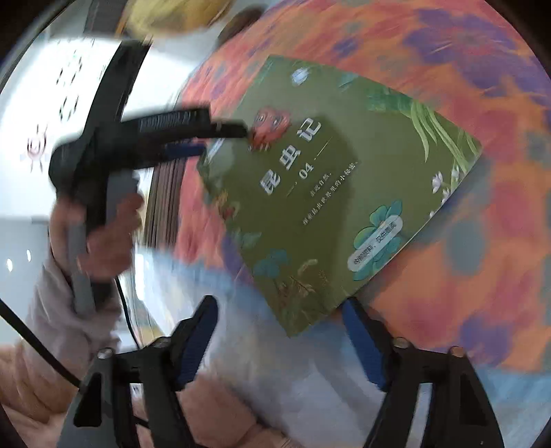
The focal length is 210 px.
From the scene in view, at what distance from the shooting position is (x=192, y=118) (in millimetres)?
143

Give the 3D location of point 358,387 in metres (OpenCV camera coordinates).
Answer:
(0.058, 0.102, 0.118)

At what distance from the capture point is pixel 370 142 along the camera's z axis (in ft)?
0.372

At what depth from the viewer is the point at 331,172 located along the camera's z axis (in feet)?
0.439

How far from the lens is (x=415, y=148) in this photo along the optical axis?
94mm

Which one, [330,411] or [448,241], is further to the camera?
[330,411]

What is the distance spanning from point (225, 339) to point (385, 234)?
203 mm

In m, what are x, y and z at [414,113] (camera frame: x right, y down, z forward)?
(0.084, -0.080, 0.091)

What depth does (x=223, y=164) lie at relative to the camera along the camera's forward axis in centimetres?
22.1

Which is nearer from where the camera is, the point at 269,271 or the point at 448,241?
the point at 448,241

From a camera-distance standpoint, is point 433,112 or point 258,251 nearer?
point 433,112

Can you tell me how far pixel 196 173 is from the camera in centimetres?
27.4

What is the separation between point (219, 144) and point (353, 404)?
0.294 m

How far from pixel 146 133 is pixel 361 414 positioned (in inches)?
10.67

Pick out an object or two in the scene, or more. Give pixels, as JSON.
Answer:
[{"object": "globe", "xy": [179, 13]}]

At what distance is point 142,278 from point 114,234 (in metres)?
0.489

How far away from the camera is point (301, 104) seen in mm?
150

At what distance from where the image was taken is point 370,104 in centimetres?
11.1
